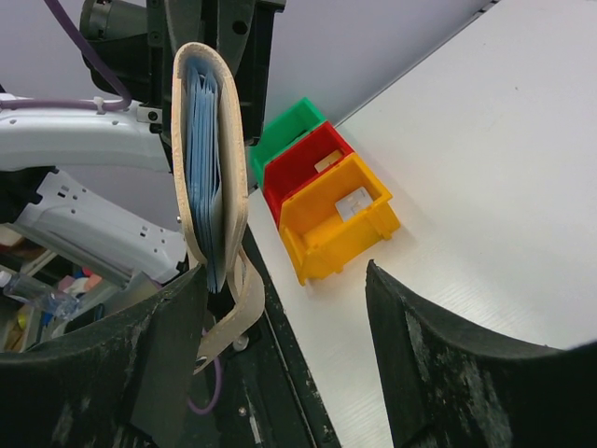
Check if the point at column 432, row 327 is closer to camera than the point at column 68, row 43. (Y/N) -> Y
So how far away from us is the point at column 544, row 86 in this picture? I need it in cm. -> 55.3cm
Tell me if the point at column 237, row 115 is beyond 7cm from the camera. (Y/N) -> Y
